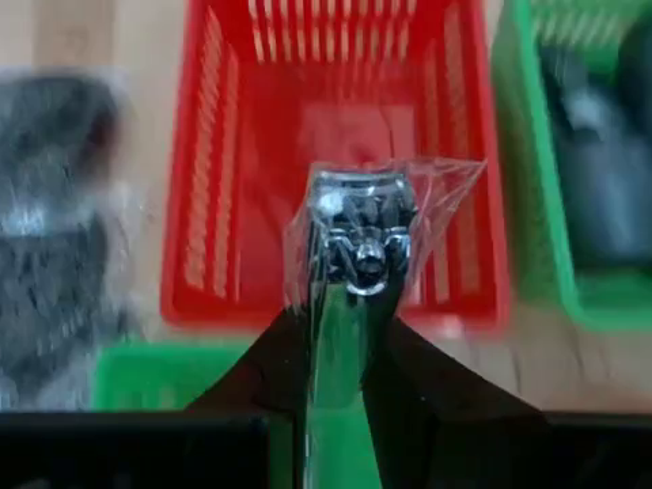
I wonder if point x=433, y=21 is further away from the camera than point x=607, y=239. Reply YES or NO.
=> YES
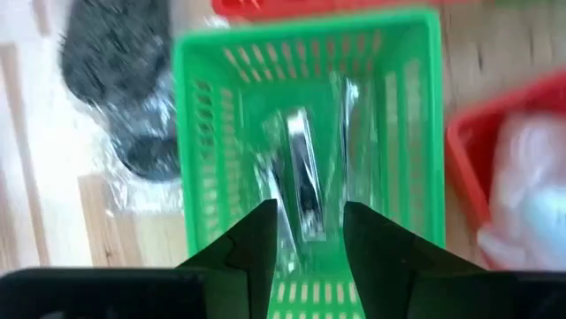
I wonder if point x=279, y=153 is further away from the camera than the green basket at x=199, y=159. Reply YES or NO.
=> YES
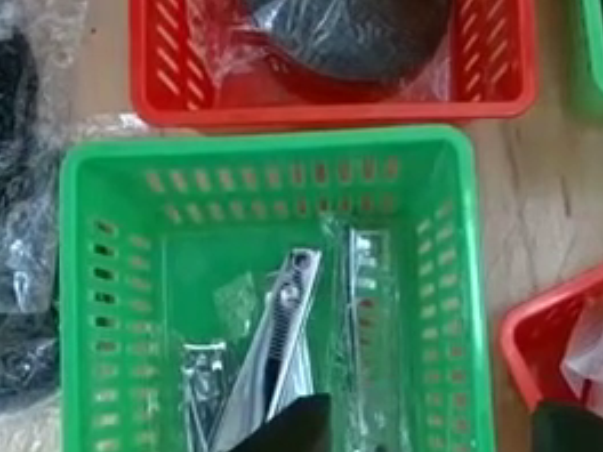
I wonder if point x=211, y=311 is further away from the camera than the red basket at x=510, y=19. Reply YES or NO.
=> YES
